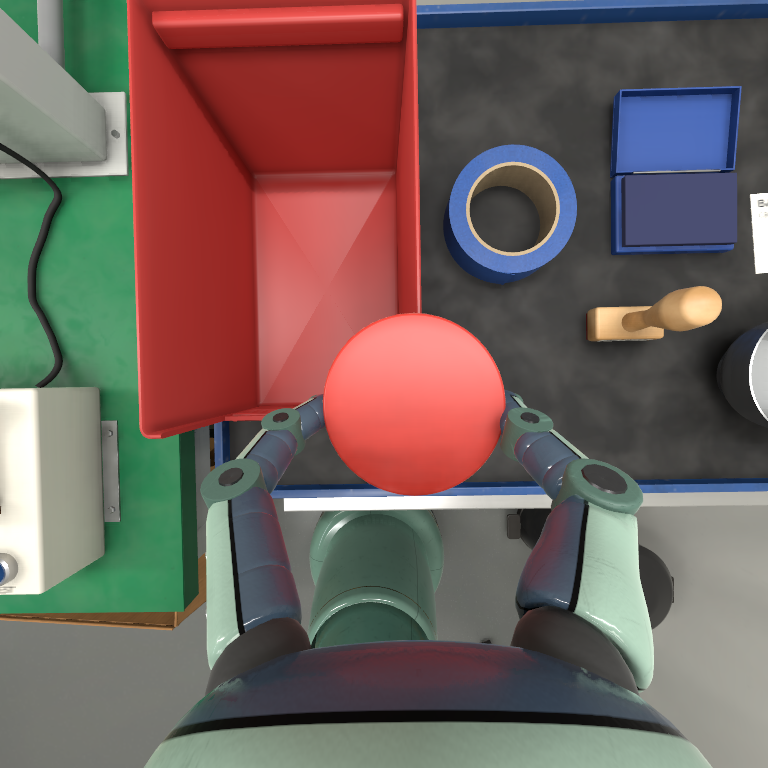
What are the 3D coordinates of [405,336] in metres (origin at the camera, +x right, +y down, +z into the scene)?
(0.007, -0.015, 0.083)

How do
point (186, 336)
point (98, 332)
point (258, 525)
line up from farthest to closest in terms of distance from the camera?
point (98, 332) → point (186, 336) → point (258, 525)

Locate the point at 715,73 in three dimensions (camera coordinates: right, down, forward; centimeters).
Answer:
(31.8, -29.8, 25.9)

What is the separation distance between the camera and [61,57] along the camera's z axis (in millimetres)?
285

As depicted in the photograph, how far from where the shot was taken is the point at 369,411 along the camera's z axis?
0.269 ft

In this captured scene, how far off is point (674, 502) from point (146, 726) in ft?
6.501

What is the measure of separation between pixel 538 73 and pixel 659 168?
14.8 centimetres

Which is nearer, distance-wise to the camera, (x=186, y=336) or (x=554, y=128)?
(x=186, y=336)

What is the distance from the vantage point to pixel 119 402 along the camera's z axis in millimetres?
318

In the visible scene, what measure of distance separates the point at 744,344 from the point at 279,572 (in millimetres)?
384

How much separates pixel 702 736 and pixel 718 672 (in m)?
0.222

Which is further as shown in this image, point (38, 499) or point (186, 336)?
point (38, 499)

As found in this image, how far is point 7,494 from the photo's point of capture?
0.846 ft

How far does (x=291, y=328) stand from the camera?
0.261 m

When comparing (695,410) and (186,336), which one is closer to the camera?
(186,336)

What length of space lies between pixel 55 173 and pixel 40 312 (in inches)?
6.38

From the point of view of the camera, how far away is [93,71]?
0.314m

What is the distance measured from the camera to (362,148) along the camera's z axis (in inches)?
9.18

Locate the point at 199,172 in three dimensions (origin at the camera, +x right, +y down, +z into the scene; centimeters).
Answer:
(-12.8, -14.7, 18.7)

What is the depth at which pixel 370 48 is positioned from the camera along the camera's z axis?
0.165m

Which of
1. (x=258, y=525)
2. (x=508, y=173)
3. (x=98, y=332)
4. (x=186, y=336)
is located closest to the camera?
(x=258, y=525)

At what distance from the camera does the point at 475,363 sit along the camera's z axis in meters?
0.082

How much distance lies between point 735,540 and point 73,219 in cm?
140.5
